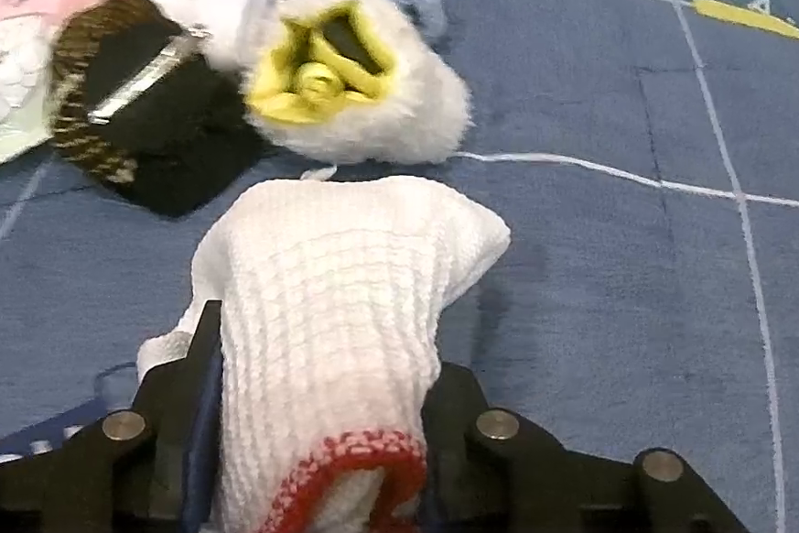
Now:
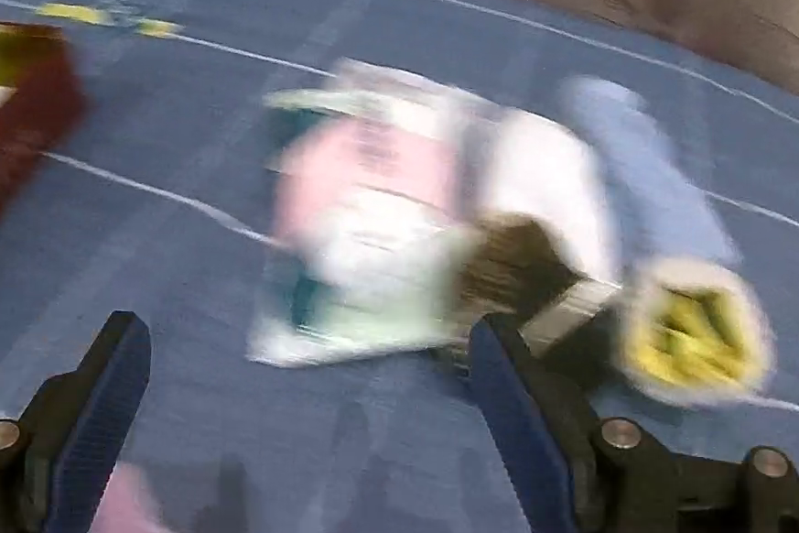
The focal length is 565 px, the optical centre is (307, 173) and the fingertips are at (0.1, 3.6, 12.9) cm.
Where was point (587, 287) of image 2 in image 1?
[179, 39]
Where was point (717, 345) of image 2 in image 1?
[349, 65]
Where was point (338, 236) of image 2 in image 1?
out of view
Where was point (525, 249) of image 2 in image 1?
[113, 20]
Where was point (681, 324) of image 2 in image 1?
[314, 57]
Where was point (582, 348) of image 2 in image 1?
[201, 108]
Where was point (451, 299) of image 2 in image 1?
[52, 87]
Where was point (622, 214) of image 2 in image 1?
out of view
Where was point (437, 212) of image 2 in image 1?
[52, 18]
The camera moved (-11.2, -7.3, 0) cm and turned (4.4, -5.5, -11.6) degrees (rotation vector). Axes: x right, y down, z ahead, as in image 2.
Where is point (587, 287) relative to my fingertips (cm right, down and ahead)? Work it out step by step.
In image 1: (179, 39)
Lens distortion: too large to triangulate
Depth ≈ 17.9 cm
Right of the camera ≈ 9.9 cm
Down from the camera ≈ 4.0 cm
Offset = (right, down, depth) - fingertips = (9.9, 4.0, 17.9) - (0.1, 3.6, 12.9) = (9.8, 0.4, 5.0) cm
Between the fingers? no
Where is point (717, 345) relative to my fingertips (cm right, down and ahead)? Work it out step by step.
In image 1: (349, 65)
Lens distortion: too large to triangulate
Depth ≈ 15.1 cm
Right of the camera ≈ 14.2 cm
Down from the camera ≈ 6.0 cm
Offset = (right, down, depth) - fingertips = (14.2, 6.0, 15.1) - (0.1, 3.6, 12.9) = (14.1, 2.4, 2.2) cm
Between the fingers? no
